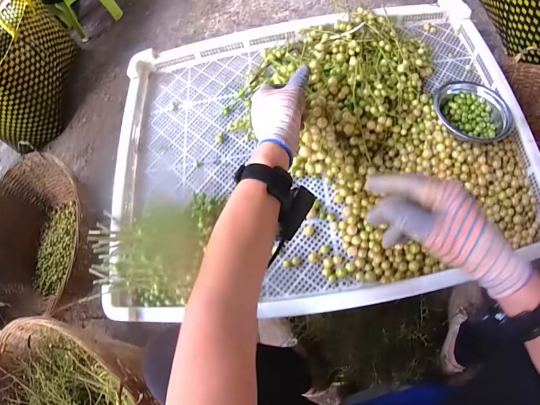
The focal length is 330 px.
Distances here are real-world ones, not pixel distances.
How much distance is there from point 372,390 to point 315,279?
10.51 inches

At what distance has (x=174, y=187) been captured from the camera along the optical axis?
626 mm

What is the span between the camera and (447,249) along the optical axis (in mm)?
249

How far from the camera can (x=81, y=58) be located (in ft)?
4.17

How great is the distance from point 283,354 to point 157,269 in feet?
1.05

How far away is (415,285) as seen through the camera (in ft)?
1.50

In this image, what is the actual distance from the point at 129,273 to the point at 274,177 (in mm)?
333

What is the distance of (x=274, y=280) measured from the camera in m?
0.53

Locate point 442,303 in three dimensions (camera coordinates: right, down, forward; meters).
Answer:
(0.402, 0.251, 0.687)

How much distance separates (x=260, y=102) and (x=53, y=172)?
2.774 ft

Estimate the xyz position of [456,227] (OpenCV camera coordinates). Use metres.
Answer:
(0.156, 0.025, 0.247)

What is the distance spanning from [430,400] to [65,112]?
1.58 metres

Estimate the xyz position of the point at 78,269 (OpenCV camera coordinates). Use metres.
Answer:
(-0.476, 0.179, 0.718)

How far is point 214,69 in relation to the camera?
0.71m

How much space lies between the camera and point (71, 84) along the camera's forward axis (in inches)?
47.88

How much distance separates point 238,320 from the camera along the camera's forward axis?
26.1cm

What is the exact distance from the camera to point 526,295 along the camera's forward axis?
0.23 m
